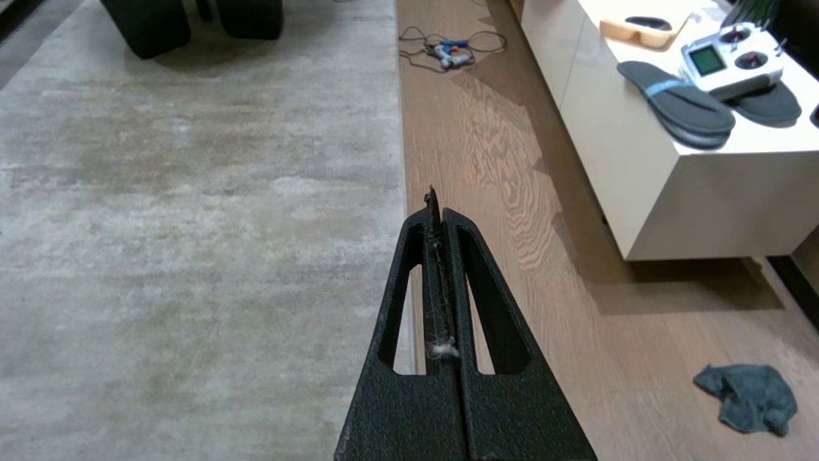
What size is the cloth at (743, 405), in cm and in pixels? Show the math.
True span: about 13.1 cm
Opposite edges: (741, 433), (748, 364)
Span in pixels = sqrt((748 - 741)^2 + (433 - 364)^2) = 69 px
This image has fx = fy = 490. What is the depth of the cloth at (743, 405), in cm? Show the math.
Distance from the camera = focal length * true span / span in pixels = 490 * 13.1 / 69 = 93.0 cm
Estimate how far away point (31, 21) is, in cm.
204.5
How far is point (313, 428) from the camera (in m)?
0.932
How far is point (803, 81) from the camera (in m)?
0.982
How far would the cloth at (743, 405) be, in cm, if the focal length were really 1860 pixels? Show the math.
Distance from the camera = focal length * true span / span in pixels = 1860 * 13.1 / 69 = 353.1 cm
